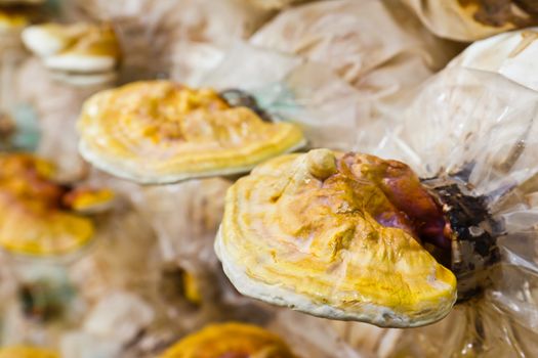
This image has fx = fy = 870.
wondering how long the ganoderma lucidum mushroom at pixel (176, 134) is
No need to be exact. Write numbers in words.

ten centimetres

